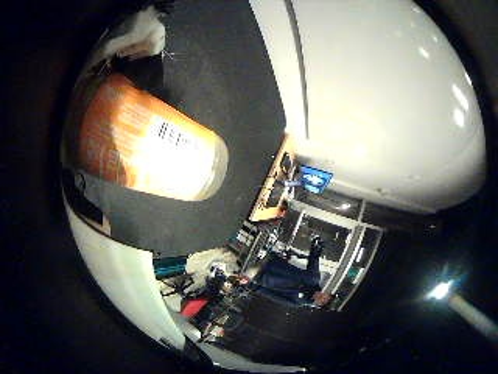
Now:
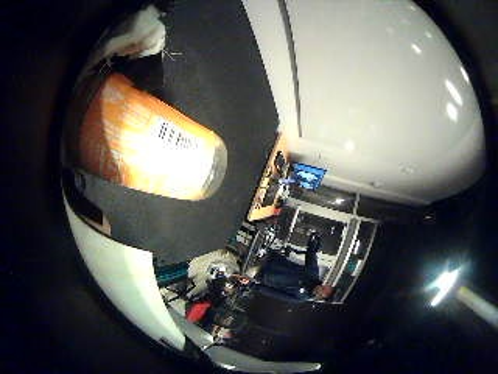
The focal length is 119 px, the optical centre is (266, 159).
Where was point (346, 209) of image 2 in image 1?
[351, 215]
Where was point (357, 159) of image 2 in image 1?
[364, 165]
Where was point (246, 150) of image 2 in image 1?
[250, 151]
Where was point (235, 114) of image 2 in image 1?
[240, 115]
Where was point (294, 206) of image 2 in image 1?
[299, 209]
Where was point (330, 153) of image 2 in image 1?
[336, 157]
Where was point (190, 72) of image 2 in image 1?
[193, 72]
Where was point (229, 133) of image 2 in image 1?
[231, 134]
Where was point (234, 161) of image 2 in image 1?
[235, 162]
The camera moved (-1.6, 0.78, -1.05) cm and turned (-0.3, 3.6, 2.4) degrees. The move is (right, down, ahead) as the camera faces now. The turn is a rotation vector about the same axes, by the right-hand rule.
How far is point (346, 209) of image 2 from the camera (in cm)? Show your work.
In image 1: (351, 215)
Lens distortion: too large to triangulate
Depth by eye ~ 208.0 cm
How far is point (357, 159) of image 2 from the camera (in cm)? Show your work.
In image 1: (364, 165)
Lens distortion: too large to triangulate
Depth by eye ~ 100.4 cm
